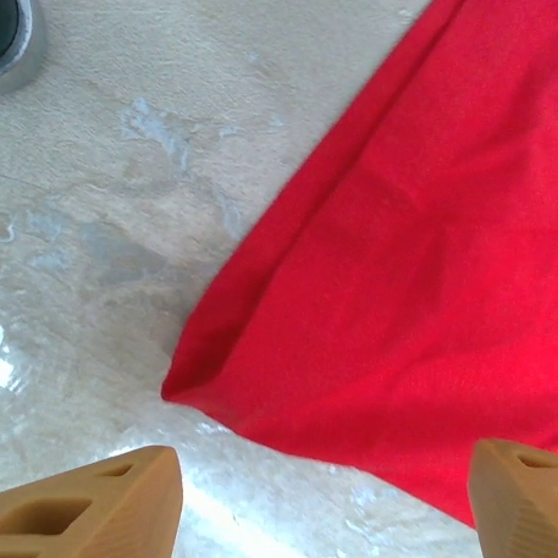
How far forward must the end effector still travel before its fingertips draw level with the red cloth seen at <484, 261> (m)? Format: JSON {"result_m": 0.058}
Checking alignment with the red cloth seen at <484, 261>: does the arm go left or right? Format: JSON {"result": "right"}
